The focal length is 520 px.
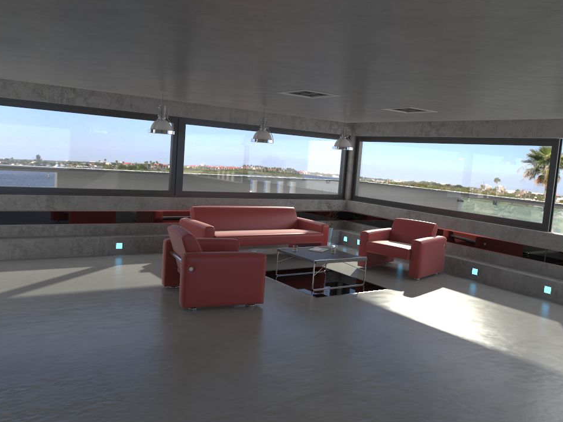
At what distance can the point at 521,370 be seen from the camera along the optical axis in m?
5.01

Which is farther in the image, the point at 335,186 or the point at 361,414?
the point at 335,186

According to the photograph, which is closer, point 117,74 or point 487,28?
point 487,28

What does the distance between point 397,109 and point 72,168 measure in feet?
17.7

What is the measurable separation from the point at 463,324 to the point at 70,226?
6.34 meters

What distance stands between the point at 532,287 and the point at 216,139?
242 inches

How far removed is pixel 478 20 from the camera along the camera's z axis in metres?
2.76

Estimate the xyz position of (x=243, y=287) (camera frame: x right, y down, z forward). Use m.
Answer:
(-0.45, 0.93, 6.33)

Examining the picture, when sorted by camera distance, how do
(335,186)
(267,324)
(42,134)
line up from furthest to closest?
(335,186), (42,134), (267,324)

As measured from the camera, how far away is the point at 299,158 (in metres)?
11.5

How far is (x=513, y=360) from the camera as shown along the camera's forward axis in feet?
17.3

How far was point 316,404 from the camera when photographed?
400 centimetres

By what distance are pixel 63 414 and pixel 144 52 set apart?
9.32 ft

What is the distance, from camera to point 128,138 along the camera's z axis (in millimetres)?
9291

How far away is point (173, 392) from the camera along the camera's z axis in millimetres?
4032

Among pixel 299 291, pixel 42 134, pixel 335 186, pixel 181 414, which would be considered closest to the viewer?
pixel 181 414

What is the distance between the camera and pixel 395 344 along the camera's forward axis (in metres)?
5.47

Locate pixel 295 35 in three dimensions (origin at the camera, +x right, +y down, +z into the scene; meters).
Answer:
(0.09, -1.13, 3.36)

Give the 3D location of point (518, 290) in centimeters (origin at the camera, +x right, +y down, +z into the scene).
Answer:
(376, 126, 834)

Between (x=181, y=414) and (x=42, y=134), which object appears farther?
(x=42, y=134)

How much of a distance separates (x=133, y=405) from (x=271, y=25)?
2790 millimetres

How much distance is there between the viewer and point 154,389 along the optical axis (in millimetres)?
4057

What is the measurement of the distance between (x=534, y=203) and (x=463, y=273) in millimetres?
1642
